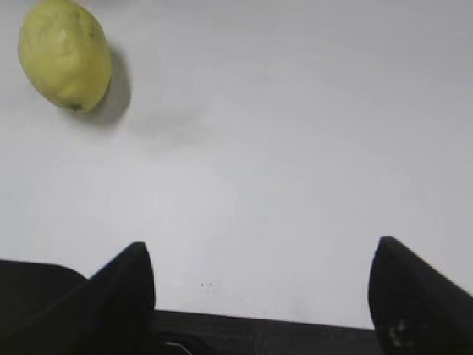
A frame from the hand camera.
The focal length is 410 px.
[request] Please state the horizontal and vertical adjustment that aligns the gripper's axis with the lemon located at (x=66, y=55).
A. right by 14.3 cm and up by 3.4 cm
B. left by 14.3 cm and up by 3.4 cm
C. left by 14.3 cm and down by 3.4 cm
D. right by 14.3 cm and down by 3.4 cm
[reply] B. left by 14.3 cm and up by 3.4 cm
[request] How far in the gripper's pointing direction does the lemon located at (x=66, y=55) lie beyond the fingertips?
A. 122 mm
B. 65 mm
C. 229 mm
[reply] C. 229 mm
